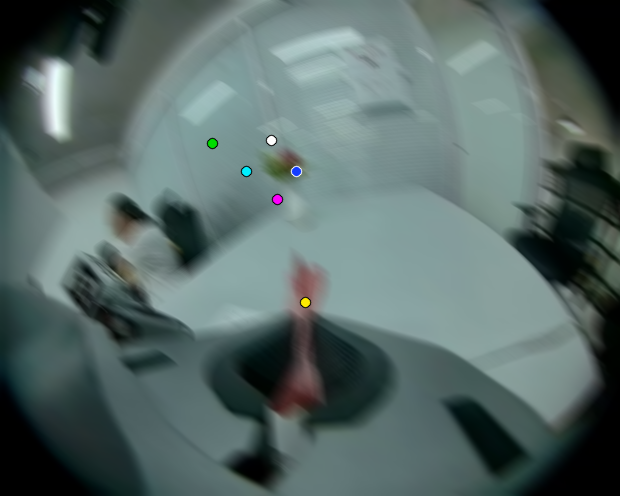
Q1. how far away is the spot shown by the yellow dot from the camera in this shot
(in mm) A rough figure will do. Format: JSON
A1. {"result_mm": 100}

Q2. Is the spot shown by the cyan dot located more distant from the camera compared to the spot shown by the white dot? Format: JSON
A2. {"result": true}

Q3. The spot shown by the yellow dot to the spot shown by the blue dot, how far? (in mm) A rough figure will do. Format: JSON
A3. {"result_mm": 555}

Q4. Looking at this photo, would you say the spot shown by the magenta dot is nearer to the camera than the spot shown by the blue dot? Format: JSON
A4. {"result": false}

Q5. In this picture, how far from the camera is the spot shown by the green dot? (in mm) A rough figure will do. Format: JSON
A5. {"result_mm": 1058}

